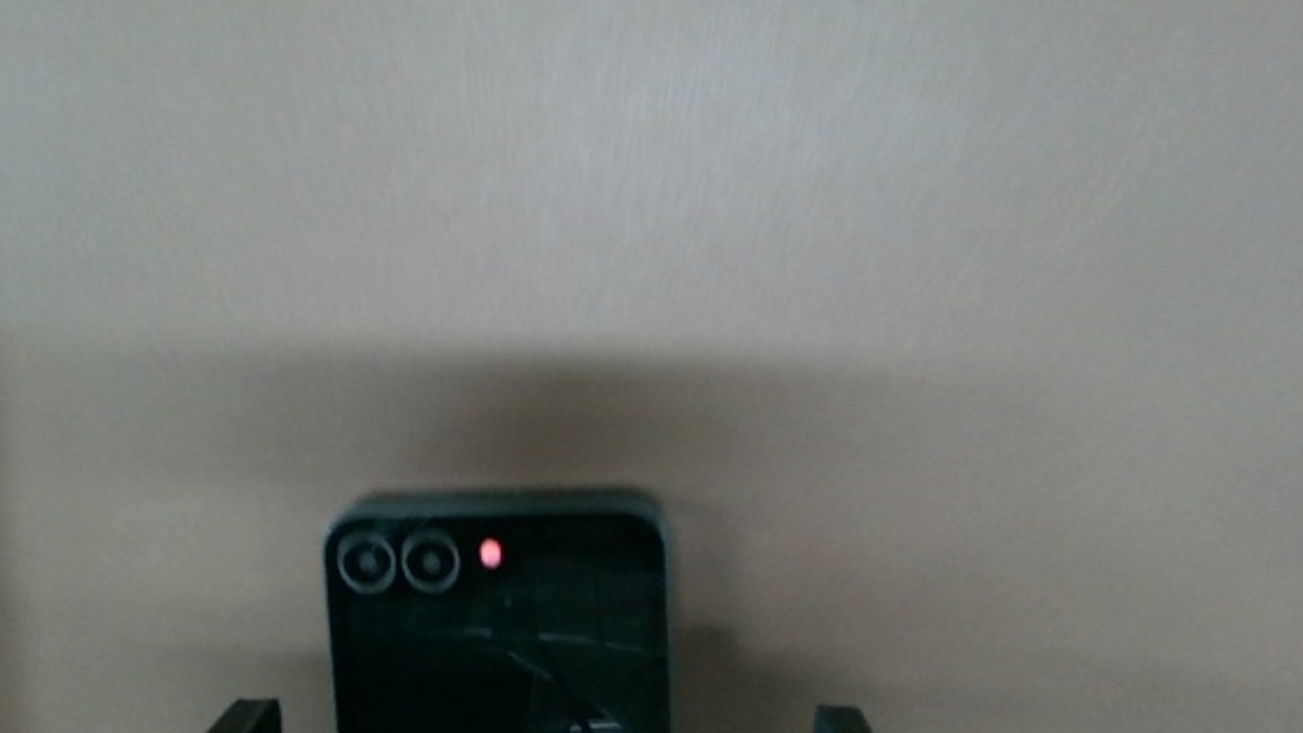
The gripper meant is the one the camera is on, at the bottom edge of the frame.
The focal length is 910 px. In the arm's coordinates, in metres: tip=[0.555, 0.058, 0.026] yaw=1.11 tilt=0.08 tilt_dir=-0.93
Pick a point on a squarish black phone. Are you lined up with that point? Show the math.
Squarish black phone: at (506, 682)
Spot straight below the gripper: (559, 681)
Error right in the image ≈ -0.011 m
Error up in the image ≈ 0.000 m
Image right, in the arm's axes = (cos(yaw), sin(yaw)) = (cos(1.11), sin(1.11)) = (0.445, 0.896)
Image up, in the arm's axes = (-sin(yaw), cos(yaw)) = (-0.896, 0.445)
Move = error right · image right + error up · image up = -0.011 · (0.445, 0.896) + 0.000 · (-0.896, 0.445) = (-0.005, -0.010) m
Target = tip + move = (0.555, 0.058) + (-0.005, -0.010) = (0.550, 0.048) m
Distance to move = √((-0.005)² + (-0.010)²) = 0.011 m
Lined up (within 0.02 m)? 0.011 < 0.02, so yes
